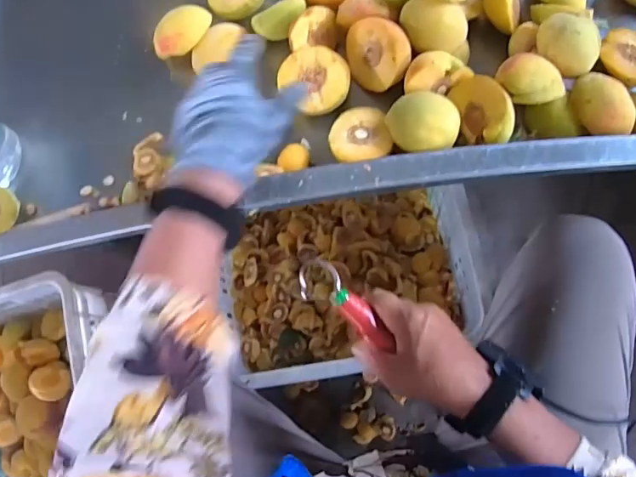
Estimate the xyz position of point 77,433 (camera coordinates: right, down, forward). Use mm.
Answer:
(-139, 112, 265)

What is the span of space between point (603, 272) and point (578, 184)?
464 mm

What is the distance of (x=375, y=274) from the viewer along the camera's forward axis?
0.69m

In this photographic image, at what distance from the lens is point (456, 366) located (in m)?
0.35

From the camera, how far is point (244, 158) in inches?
13.36

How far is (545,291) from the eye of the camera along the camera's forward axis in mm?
443

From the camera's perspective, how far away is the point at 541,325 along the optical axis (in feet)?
1.42

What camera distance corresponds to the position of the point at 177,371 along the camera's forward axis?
0.28 m

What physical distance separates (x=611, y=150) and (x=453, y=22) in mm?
181

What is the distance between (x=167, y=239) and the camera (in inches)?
12.39

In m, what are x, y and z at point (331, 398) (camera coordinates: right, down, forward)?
(0.025, 0.256, 0.812)

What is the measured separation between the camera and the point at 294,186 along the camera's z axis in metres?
0.43

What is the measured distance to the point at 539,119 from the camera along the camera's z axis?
459mm

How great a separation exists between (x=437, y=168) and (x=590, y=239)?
172 mm

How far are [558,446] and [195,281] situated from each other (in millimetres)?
272

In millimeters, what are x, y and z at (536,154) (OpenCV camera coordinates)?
(187, -76, 417)

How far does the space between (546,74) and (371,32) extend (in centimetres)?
16.3
